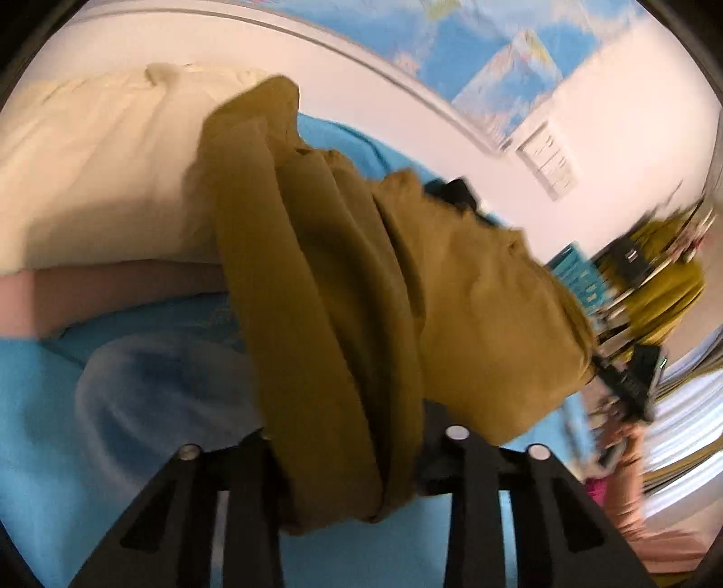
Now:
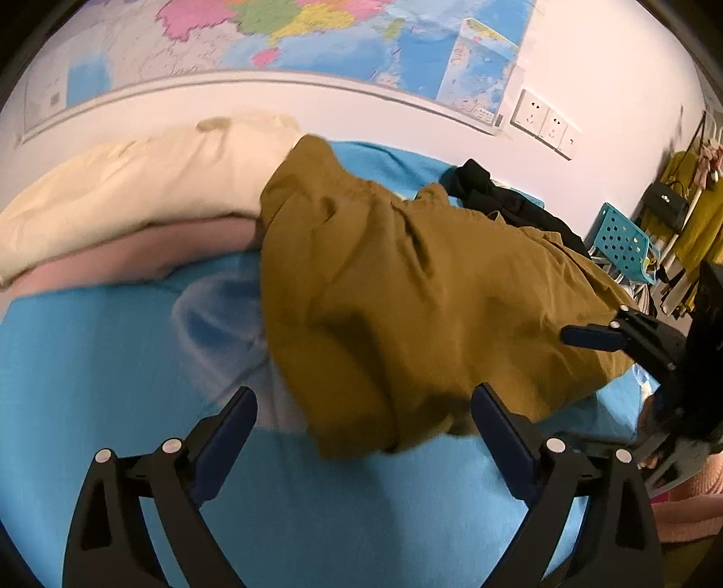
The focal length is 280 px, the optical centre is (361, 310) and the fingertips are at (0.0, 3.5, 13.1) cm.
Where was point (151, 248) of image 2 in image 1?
[39, 294]
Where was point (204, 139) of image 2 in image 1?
[138, 98]
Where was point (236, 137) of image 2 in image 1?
[179, 101]
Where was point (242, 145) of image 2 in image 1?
[183, 119]
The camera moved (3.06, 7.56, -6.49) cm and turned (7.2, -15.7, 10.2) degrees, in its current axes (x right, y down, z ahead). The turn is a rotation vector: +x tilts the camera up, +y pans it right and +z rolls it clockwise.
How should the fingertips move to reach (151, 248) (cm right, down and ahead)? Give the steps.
Match in image 1: (39, 294)
Lens distortion: too large to triangulate
Depth by eye ≈ 16.6 cm
Right of the camera ≈ -16.2 cm
Down from the camera ≈ -4.8 cm
From the fingertips = (right, down, depth) - fingertips = (-16.2, -4.8, 16.6) - (0.0, 3.5, 13.1) = (-16.2, -8.3, 3.5) cm
Would closing now pinch that exact spot? no
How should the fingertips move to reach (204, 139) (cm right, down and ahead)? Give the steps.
Match in image 1: (138, 98)
Lens distortion: too large to triangulate
Depth by eye ≈ 18.9 cm
Right of the camera ≈ -14.4 cm
Down from the camera ≈ -15.7 cm
From the fingertips = (right, down, depth) - fingertips = (-14.4, -15.7, 18.9) - (0.0, 3.5, 13.1) = (-14.4, -19.2, 5.8) cm
Would closing now pinch that exact spot? no
